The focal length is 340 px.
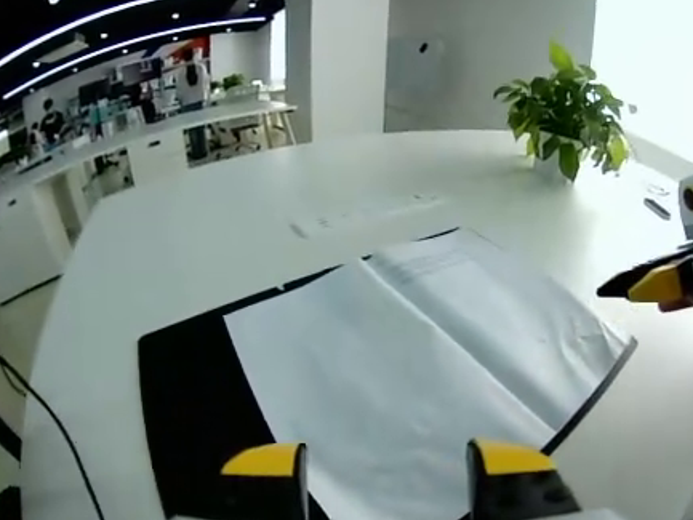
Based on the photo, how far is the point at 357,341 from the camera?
0.32m

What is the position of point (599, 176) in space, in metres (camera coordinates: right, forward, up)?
(0.833, 0.877, 0.305)

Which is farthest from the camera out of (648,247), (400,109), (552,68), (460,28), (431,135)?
(400,109)

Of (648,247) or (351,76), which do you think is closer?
(648,247)

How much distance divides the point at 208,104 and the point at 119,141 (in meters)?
2.37

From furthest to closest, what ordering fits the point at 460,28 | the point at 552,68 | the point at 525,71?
the point at 460,28 → the point at 525,71 → the point at 552,68

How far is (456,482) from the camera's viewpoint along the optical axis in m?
0.19

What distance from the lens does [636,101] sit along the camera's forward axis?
1473 millimetres

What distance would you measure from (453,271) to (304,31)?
9.166 feet

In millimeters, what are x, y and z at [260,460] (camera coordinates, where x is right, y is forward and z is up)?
(-29, 90, -61)

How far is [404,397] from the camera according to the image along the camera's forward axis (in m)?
0.26

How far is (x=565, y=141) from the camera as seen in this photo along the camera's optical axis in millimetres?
675

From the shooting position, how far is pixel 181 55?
5256 millimetres

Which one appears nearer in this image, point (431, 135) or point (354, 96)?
point (431, 135)

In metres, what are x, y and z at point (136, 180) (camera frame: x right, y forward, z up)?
(-1.431, 1.928, 0.563)

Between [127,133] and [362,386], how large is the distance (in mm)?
2921

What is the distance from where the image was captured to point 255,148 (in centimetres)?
396.6

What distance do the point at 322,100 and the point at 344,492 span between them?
9.467ft

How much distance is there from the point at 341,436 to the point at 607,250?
537mm

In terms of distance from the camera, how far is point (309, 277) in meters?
0.41

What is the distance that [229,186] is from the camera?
73.3 cm

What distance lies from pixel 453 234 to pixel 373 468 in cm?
36.9

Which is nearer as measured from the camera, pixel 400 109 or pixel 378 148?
pixel 378 148
